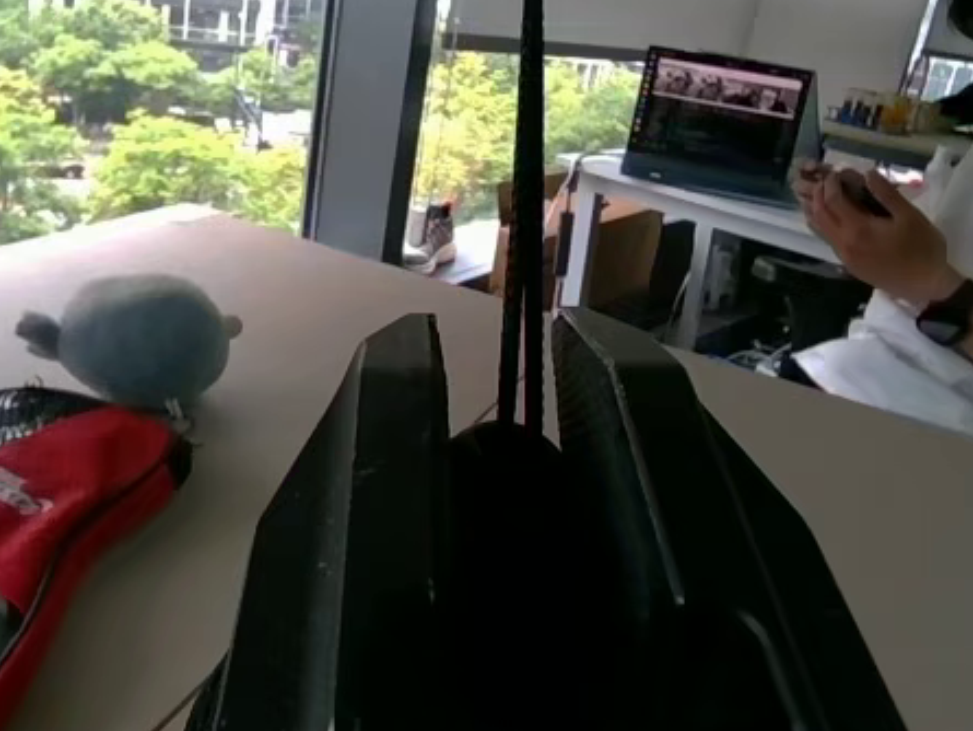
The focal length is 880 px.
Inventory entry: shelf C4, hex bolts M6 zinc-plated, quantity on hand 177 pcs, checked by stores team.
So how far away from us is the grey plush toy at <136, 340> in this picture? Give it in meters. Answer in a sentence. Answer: Relative to the camera, the grey plush toy at <136, 340> sits at a depth of 0.404 meters.
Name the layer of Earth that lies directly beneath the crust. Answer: The mantle
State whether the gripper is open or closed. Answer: Open
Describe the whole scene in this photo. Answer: A black gripper extends over a light-coloured table with a rounded grey-blue plush toy and a red fabric item on the left. Behind it, large windows look out on green trees, and a laptop sits on a white table. At the right, a person's hand holds a small dark object.
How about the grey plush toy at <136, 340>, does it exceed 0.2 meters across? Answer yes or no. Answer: no
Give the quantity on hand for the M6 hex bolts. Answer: 177 pcs
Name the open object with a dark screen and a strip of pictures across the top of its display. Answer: A laptop
